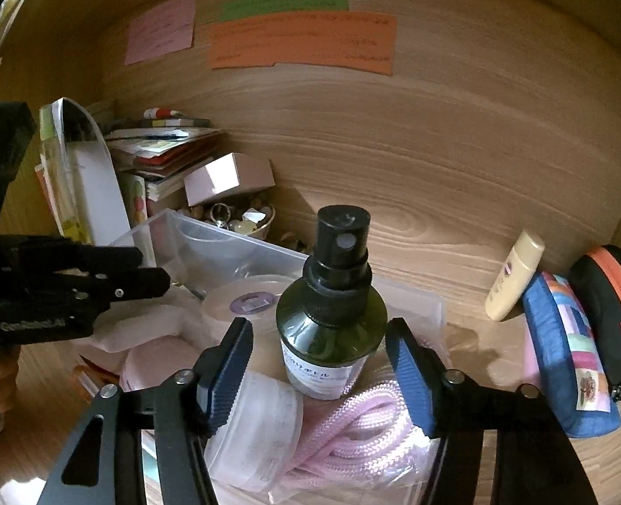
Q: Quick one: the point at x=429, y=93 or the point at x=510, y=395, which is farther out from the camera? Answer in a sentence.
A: The point at x=429, y=93 is the farther one.
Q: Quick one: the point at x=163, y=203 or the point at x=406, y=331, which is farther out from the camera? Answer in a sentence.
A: The point at x=163, y=203 is the farther one.
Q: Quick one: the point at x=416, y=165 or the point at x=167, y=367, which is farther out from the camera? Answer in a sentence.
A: The point at x=416, y=165 is the farther one.
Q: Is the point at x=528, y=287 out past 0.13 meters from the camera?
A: yes
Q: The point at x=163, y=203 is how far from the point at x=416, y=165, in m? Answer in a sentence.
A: I get 0.261 meters.
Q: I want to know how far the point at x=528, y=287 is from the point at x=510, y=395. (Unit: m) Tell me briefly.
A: Just about 0.220 meters.
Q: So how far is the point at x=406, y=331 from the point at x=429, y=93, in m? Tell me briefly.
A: approx 0.217 meters
